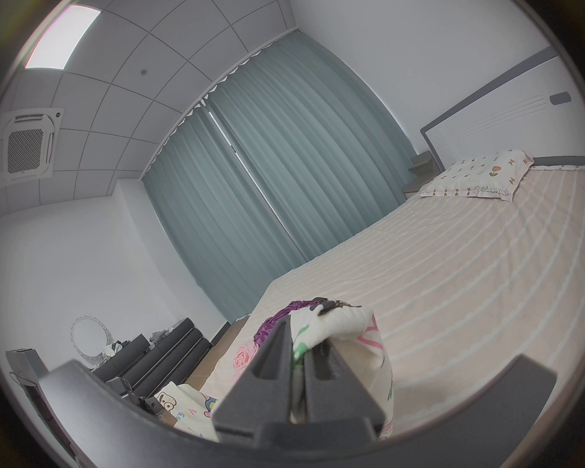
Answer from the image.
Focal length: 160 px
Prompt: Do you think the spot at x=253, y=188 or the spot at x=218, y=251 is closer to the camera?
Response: spot at x=253, y=188

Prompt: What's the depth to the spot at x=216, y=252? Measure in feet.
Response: 6.6

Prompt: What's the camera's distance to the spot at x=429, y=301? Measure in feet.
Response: 1.1

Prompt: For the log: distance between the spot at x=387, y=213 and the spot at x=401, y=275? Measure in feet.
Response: 3.9

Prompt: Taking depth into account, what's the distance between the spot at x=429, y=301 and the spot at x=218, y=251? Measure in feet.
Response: 7.1

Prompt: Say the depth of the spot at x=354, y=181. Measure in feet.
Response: 5.0

